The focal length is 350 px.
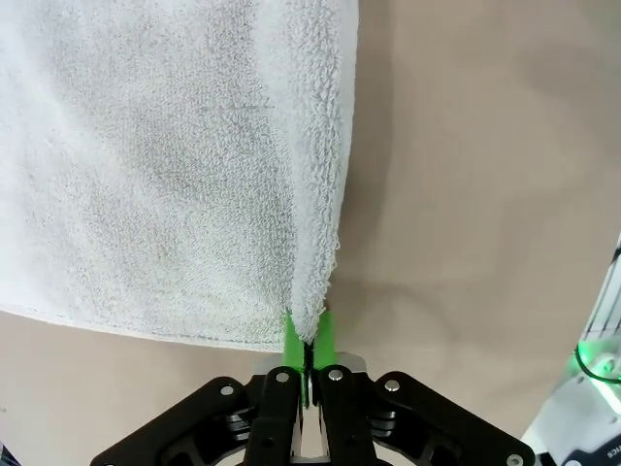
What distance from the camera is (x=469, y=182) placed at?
0.128 meters

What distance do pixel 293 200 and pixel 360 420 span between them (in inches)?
3.06

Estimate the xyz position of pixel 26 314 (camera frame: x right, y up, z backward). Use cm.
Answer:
(-18.4, -4.9, -17.2)

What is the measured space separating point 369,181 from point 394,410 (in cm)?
8.1

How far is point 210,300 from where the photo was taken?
15.4 cm

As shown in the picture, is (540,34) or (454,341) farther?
(454,341)

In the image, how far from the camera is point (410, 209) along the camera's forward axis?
0.134 meters

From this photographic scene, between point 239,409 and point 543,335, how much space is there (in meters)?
0.160

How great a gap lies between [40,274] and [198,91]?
0.139 m

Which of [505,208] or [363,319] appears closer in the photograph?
[505,208]

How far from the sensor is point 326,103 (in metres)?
0.108

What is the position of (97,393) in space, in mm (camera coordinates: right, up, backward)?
(-147, -107, -196)

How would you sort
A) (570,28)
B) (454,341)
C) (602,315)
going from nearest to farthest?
(570,28)
(454,341)
(602,315)

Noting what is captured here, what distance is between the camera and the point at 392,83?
116 mm

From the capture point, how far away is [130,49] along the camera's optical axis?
0.342 feet

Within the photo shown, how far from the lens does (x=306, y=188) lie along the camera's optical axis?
4.77 inches

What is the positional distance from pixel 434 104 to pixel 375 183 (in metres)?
0.038

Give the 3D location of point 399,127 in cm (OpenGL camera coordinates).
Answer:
(3.3, 4.1, -12.2)

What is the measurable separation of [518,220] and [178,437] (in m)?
0.148

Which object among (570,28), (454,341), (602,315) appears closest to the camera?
(570,28)

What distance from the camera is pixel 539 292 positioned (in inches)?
5.73

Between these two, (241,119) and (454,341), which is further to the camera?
(454,341)

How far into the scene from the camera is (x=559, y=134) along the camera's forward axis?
4.59 inches
